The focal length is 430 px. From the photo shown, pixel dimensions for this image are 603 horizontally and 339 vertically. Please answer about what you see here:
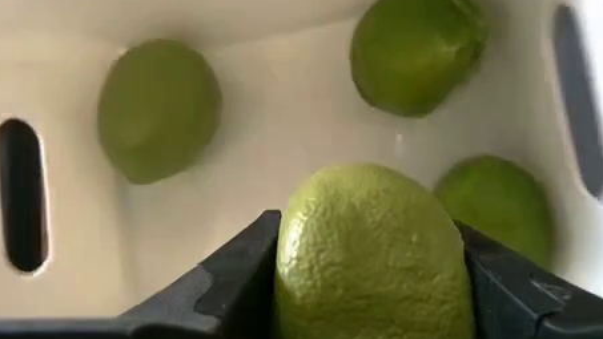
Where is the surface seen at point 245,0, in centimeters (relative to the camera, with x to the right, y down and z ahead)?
(-2.3, -7.0, 17.6)

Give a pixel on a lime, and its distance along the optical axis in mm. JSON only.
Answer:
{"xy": [370, 277], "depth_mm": 70}

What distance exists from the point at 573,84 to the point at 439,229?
0.146 m

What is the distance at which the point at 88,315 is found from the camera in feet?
0.649

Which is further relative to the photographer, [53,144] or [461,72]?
[53,144]

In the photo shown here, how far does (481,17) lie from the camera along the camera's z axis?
0.153 m

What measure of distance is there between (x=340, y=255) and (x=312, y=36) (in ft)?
0.492

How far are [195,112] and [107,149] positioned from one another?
4.5 cm

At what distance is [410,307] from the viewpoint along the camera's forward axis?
0.227ft

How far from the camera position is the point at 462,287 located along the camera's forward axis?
2.91 inches

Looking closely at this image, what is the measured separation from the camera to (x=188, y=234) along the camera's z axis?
0.212 metres

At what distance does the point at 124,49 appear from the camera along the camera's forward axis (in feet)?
0.643

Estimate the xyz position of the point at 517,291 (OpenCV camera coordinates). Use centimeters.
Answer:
(3.3, 1.9, 6.5)

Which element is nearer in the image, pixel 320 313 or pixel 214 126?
pixel 320 313

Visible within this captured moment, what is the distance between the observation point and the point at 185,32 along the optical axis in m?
0.192

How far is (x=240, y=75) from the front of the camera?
0.209m

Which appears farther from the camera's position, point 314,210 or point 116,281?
point 116,281

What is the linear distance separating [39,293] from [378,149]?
159 mm
